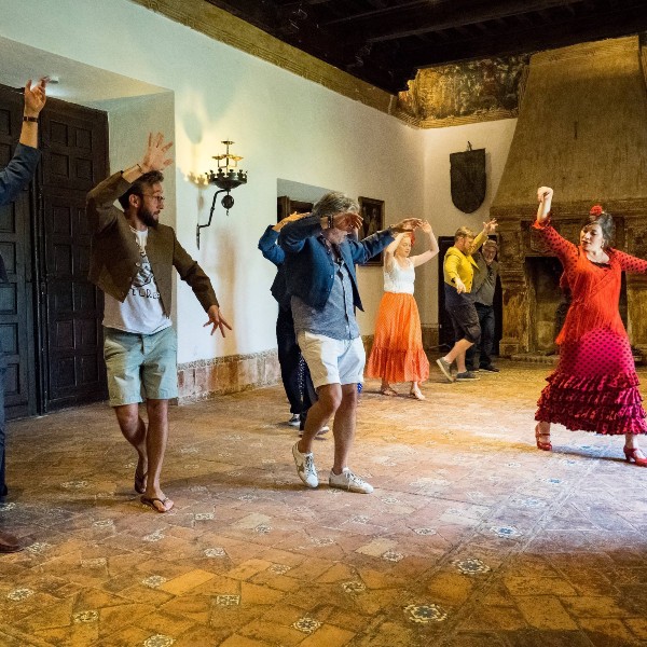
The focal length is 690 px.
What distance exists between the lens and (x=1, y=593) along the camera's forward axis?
2.57m

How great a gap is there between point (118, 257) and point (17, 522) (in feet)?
4.57

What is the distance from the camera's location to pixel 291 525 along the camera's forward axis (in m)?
3.29

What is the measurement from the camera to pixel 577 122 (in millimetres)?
10242

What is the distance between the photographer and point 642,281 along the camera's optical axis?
9.83 meters

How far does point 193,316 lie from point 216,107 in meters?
2.18

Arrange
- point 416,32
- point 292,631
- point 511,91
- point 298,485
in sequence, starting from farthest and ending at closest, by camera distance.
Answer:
1. point 511,91
2. point 416,32
3. point 298,485
4. point 292,631

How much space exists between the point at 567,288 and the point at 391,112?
22.7ft

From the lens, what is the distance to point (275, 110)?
316 inches

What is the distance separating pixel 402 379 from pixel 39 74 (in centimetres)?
440

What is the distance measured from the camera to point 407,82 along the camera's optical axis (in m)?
10.9

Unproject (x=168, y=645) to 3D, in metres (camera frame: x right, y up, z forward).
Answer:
(-0.49, -1.02, 2.18)

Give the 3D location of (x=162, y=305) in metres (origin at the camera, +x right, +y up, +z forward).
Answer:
(-0.82, 0.09, 3.49)

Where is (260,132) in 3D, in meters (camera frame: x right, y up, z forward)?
(-0.71, 2.16, 7.76)

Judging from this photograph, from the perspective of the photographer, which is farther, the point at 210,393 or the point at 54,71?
the point at 210,393

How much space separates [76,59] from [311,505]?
420 centimetres

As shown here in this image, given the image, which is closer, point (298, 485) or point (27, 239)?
point (298, 485)

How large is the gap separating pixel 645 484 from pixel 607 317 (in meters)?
1.08

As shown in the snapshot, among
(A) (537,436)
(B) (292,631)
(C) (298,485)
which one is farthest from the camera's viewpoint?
(A) (537,436)

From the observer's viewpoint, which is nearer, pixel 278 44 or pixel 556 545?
pixel 556 545

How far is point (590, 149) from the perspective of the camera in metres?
10.1

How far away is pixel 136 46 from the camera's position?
6.20 meters

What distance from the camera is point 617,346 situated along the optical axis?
14.6 feet
